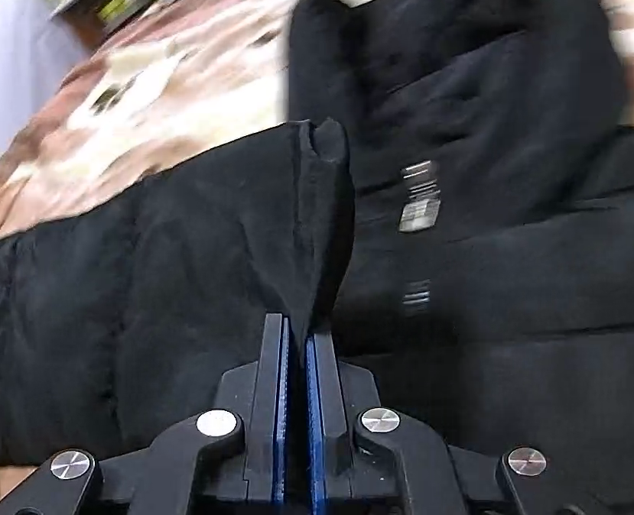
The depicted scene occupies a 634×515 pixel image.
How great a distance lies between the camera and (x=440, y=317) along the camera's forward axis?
22.5 centimetres

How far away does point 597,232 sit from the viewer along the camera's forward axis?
20.1cm

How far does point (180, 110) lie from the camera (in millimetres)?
629

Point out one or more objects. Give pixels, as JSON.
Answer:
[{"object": "sleeve", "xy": [112, 309]}]

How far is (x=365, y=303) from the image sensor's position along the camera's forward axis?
24.7 cm

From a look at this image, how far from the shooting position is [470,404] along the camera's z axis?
195 millimetres

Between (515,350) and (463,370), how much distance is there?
25 mm

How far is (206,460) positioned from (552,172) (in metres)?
0.228

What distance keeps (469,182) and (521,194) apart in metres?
0.033

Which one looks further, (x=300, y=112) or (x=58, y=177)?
(x=58, y=177)

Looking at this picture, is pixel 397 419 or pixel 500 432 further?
pixel 500 432

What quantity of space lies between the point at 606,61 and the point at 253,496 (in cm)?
28.2

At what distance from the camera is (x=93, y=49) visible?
1752mm

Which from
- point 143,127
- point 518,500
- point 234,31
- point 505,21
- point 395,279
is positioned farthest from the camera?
point 234,31

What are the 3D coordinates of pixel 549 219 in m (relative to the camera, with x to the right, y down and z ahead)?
(0.118, -0.017, 0.218)

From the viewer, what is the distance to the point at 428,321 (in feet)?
0.746

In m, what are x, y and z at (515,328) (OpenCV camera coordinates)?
(0.092, 0.034, 0.204)

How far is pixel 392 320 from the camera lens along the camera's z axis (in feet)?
0.774
